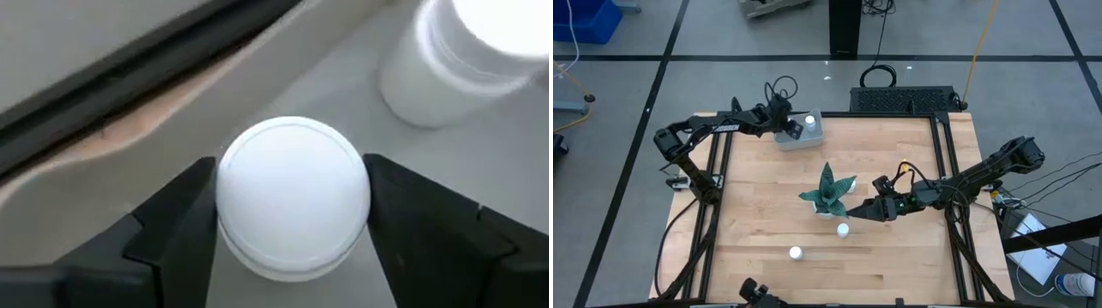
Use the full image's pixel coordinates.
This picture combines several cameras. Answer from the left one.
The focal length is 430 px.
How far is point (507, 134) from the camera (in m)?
0.175
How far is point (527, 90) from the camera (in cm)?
18.0
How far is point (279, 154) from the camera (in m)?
0.106
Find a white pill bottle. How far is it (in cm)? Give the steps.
Pixel: (292, 198)
Edges: (292, 117), (292, 282)
Span in pixels = 282 - 117 = 165 px
Physical span ≈ 3.9 cm
Distance from the camera = focal length * physical span / span in pixels = 430 * 3.9 / 165 = 10.2 cm
